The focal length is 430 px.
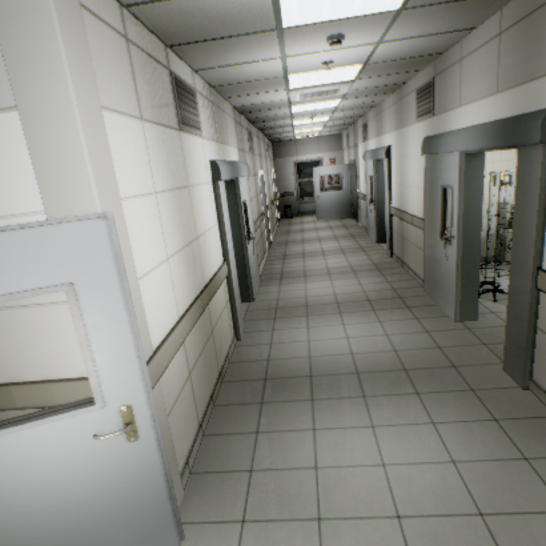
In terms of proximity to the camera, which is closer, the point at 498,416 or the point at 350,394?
the point at 498,416

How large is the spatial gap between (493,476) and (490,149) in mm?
3119

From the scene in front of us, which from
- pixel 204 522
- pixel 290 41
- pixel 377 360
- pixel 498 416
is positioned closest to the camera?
pixel 204 522

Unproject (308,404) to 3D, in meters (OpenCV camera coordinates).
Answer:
(0.34, 1.28, 4.02)

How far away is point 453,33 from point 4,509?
18.4 ft

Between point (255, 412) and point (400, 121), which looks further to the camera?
point (400, 121)

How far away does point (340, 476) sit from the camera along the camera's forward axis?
3003 mm

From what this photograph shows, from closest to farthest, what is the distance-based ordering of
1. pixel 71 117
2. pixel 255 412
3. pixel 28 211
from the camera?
pixel 71 117 → pixel 28 211 → pixel 255 412

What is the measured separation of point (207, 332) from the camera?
4.29m

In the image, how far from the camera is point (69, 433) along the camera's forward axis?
210 centimetres

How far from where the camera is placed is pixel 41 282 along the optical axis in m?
1.95

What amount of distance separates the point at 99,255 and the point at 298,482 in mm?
2132

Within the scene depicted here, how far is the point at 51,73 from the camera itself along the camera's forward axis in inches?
82.0

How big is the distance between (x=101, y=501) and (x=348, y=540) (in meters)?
1.47

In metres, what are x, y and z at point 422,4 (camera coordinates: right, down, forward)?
(1.20, -2.14, 3.71)

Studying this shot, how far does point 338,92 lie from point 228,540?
266 inches

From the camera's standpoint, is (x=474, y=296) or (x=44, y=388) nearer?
(x=44, y=388)

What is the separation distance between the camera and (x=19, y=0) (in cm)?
202

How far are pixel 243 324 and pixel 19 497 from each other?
413cm

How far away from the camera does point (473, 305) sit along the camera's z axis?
5.57 m

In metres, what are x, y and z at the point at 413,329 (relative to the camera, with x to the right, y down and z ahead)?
(1.82, 0.77, 5.55)

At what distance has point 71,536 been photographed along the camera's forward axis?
7.18 ft

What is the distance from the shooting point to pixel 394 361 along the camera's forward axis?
15.5 ft
